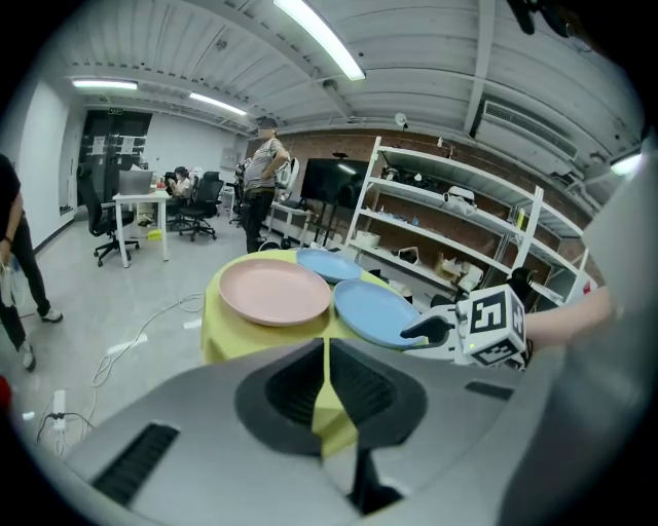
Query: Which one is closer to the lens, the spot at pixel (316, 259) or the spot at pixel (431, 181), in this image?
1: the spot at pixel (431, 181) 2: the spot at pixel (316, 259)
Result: 2
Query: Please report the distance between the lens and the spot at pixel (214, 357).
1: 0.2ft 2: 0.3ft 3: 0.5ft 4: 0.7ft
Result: 4
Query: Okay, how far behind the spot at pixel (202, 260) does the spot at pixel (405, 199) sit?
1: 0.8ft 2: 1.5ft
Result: 2
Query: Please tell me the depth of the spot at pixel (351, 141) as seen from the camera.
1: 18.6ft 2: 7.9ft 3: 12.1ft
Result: 2
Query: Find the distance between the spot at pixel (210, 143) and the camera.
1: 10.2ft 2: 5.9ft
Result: 1
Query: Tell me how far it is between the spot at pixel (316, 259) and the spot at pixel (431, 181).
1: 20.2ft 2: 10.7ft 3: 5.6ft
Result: 3
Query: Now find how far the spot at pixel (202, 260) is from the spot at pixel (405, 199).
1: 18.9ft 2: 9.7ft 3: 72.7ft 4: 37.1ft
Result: 2
